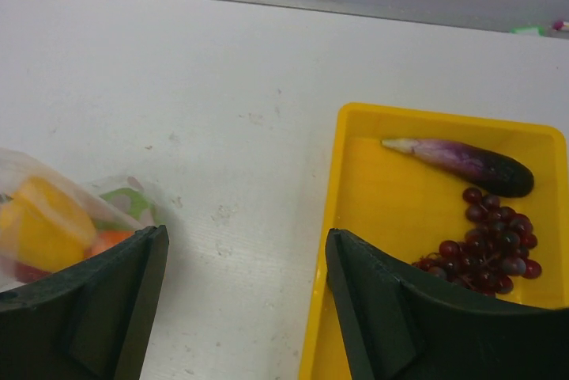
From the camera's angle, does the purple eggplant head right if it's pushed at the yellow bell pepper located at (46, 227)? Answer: no
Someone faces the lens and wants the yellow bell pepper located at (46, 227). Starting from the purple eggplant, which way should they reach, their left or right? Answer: right
